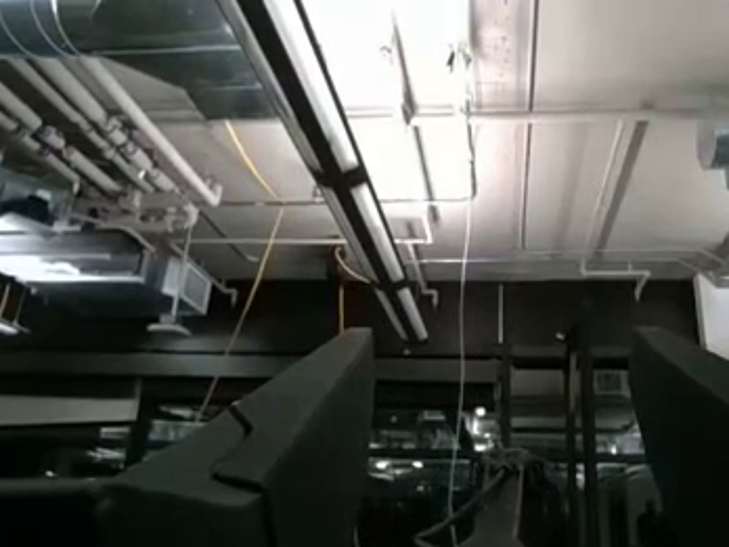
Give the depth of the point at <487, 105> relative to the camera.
I'd estimate 301.1 centimeters.
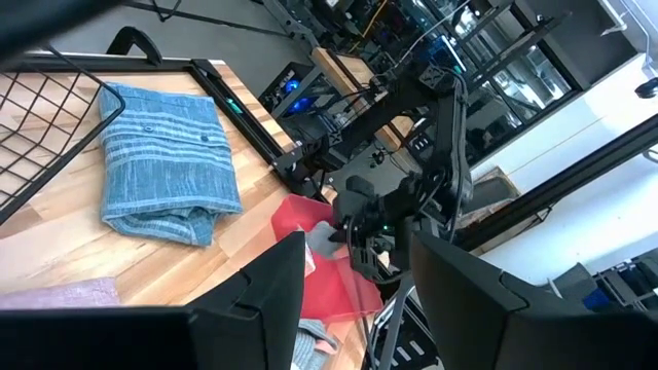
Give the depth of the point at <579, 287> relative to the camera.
I'd estimate 343.7 centimeters.
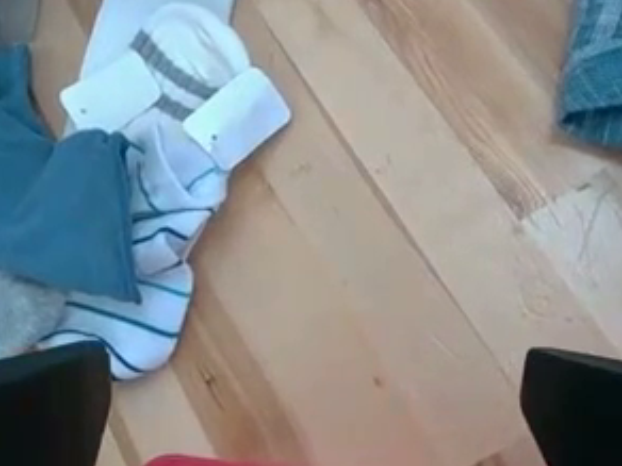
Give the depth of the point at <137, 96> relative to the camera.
I'd estimate 37.1 centimeters.
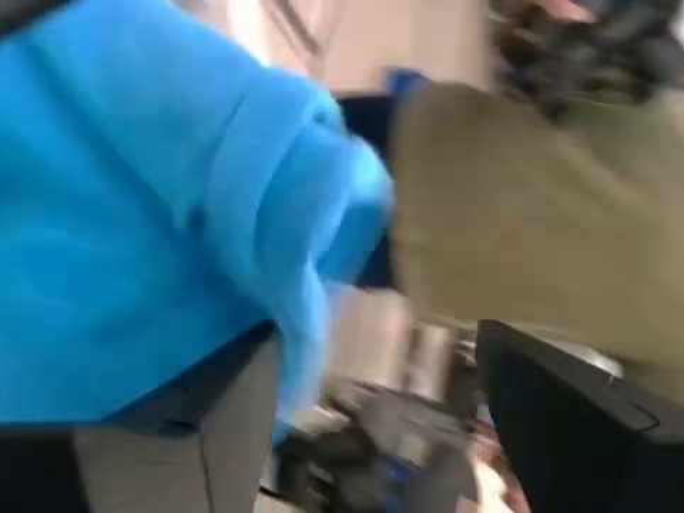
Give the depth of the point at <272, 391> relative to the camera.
I'd estimate 9.3 centimeters.
